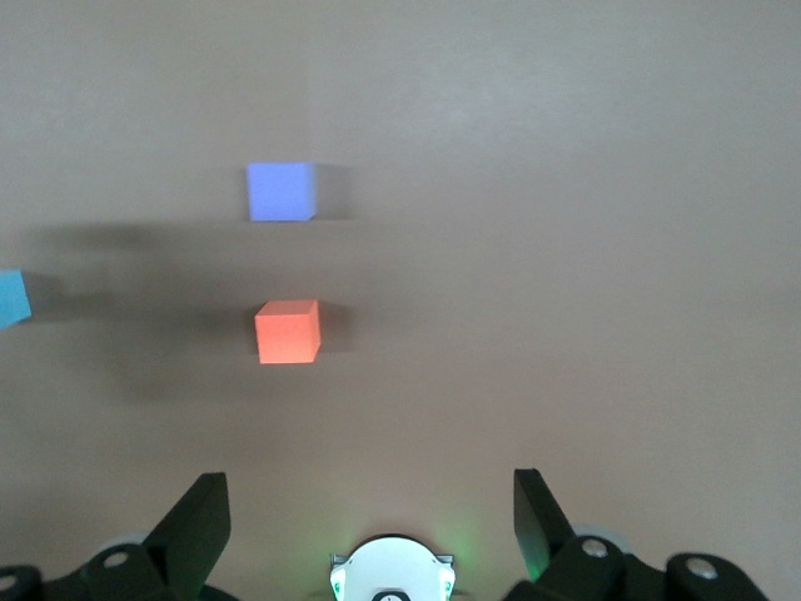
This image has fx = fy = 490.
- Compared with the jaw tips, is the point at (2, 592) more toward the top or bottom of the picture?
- The point at (2, 592) is closer to the bottom edge than the jaw tips.
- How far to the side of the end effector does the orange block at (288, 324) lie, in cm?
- The side offset from the fingertips to the orange block at (288, 324) works out to 11.9 centimetres left.
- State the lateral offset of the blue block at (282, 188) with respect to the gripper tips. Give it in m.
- In the left-right direction, the blue block at (282, 188) is displaced from the claw by 0.116 metres left.
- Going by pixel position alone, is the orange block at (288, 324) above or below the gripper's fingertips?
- The orange block at (288, 324) appears above the gripper's fingertips in the photo.
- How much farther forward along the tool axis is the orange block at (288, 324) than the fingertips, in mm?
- The orange block at (288, 324) lies ahead of the gripper tips, along the gripper axis, by 400 millimetres.
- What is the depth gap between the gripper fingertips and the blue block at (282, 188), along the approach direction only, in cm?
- The approach depth from the fingertips to the blue block at (282, 188) is about 37.3 centimetres.
